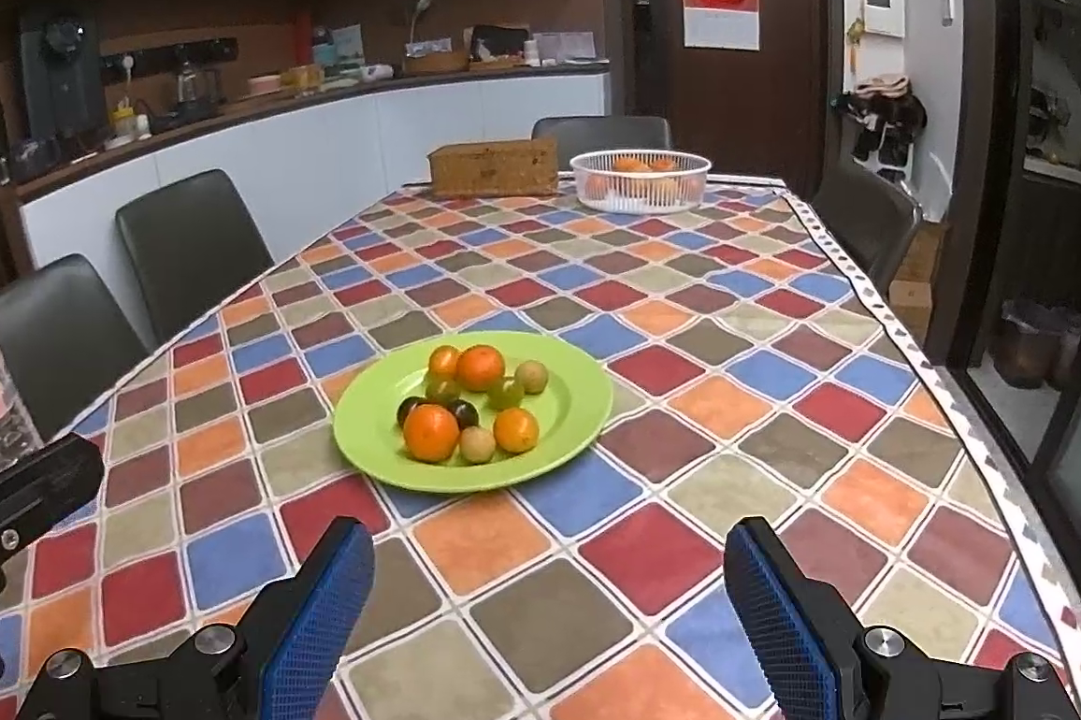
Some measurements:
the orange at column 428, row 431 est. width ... 1.6 in
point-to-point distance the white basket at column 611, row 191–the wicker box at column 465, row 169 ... 12.8 in
